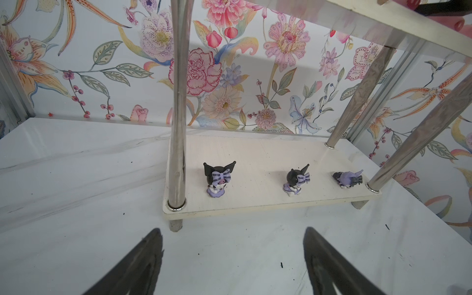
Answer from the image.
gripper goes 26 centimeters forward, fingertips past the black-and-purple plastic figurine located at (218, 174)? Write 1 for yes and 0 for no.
1

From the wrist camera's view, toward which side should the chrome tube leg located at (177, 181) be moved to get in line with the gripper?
Right

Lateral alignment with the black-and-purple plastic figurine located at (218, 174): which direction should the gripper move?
Left

